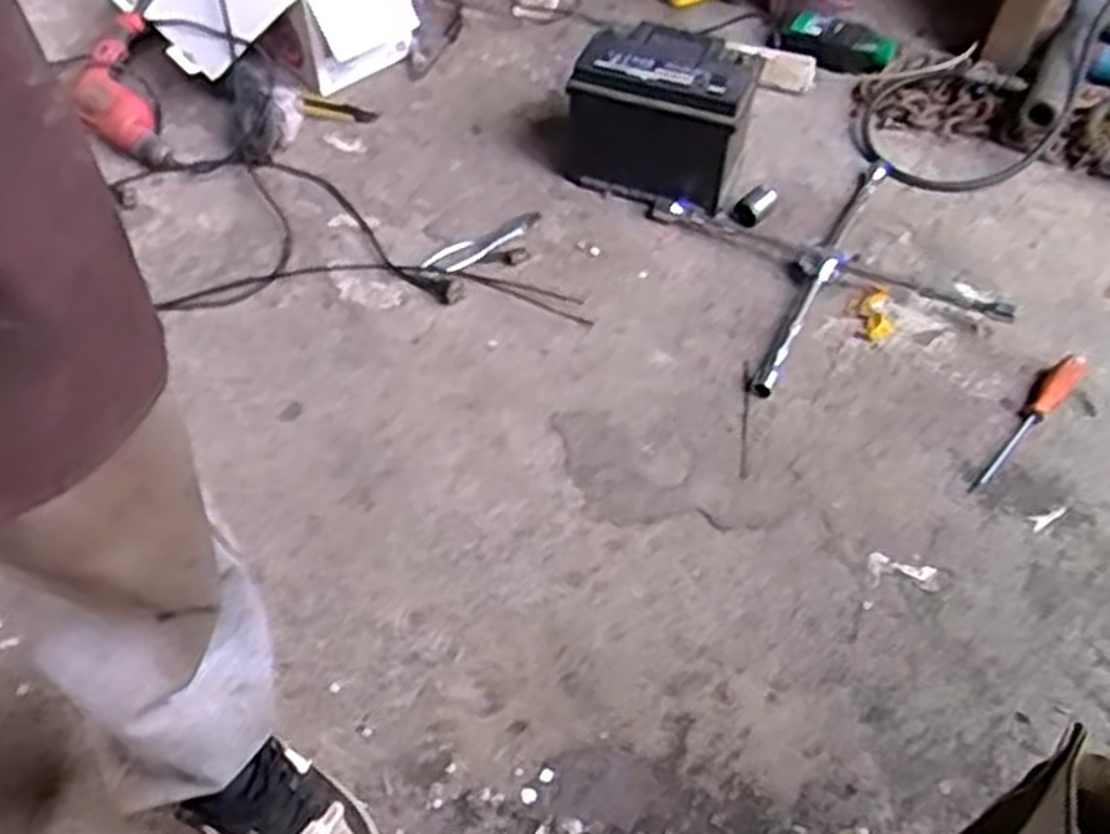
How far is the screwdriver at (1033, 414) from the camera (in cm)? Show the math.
Edges: (1086, 359), (970, 486)
Actual size across the line of sight ~ 21.6 cm
Size in pixels = sqrt((1086 - 970)**2 + (486 - 359)**2) = 172 px
Focal length ~ 1030 px
Distance = focal length * actual size / size in pixels = 1030 * 21.6 / 172 = 129.3 cm
